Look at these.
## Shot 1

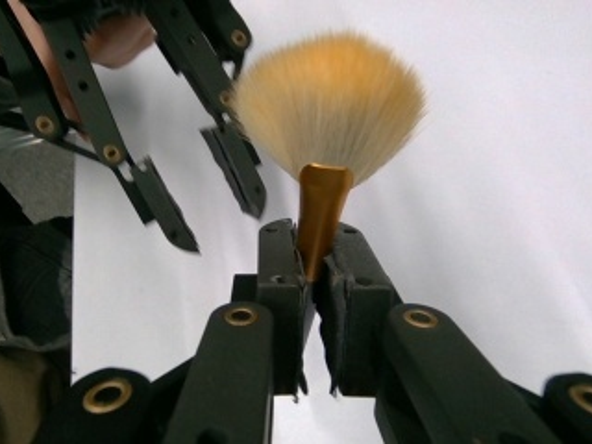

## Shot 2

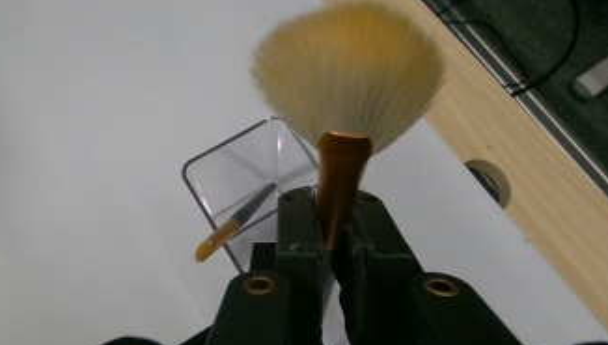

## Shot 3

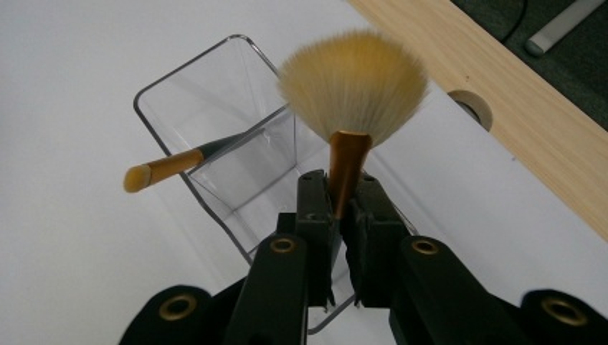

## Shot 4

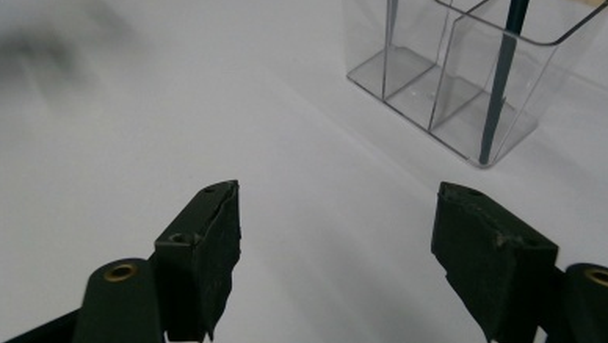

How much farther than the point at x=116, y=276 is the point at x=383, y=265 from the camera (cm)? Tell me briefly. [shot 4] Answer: Looks like 11.5 cm.
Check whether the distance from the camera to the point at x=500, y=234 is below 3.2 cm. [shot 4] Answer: No.
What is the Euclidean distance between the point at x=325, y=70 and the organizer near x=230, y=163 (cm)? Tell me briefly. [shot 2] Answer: My estimate is 13.8 cm.
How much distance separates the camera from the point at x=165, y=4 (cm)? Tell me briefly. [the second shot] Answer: About 36.0 cm from the camera.
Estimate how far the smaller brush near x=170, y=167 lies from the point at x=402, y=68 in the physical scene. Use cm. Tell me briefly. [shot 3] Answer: Roughly 8.6 cm in a straight line.
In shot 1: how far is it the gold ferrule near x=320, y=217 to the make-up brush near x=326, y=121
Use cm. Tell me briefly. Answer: Straight line: 2.0 cm.
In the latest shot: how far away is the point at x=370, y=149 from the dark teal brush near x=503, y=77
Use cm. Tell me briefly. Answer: Looks like 8.9 cm.
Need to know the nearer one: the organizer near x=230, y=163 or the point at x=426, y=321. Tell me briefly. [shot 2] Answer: The point at x=426, y=321, I think.
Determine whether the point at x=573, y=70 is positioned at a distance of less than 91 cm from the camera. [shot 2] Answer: No.
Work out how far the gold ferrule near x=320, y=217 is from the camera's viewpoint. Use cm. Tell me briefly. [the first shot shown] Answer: Maybe 8.4 cm.
